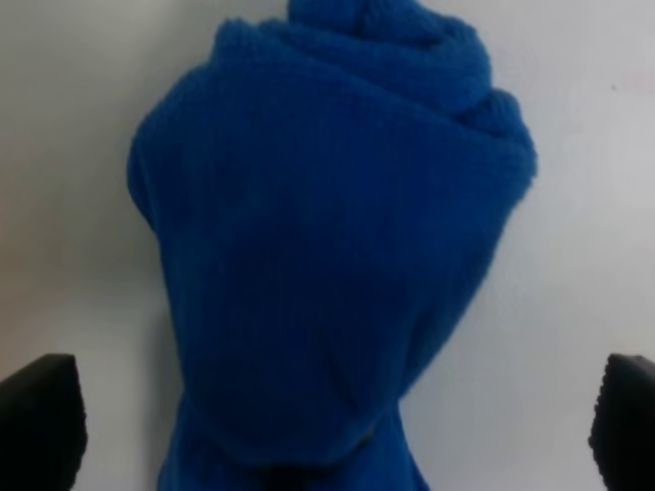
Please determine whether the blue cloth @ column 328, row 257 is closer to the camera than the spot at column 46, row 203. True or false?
True.
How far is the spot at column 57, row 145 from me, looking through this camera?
14.3 centimeters.
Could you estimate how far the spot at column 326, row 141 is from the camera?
9.6 centimeters.
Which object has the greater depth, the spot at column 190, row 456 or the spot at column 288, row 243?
The spot at column 190, row 456.
